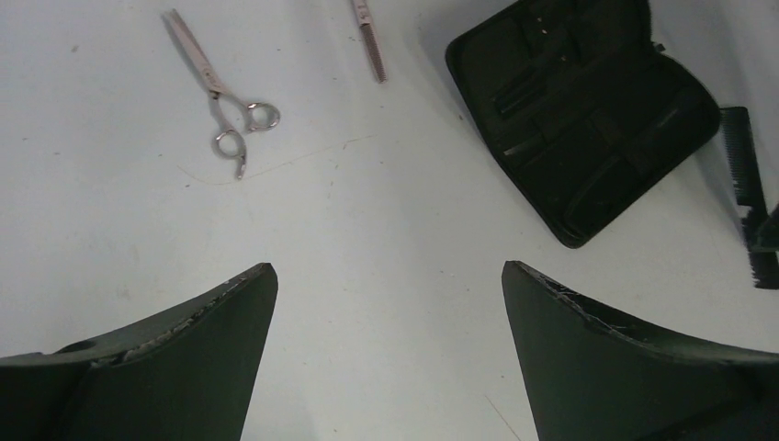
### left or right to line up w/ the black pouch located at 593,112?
Right.

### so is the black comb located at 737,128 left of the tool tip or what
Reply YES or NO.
NO.

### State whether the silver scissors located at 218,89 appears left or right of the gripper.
Left.

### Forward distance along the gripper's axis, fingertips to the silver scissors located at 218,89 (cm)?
~22.3cm.

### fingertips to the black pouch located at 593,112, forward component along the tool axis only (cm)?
~23.8cm.

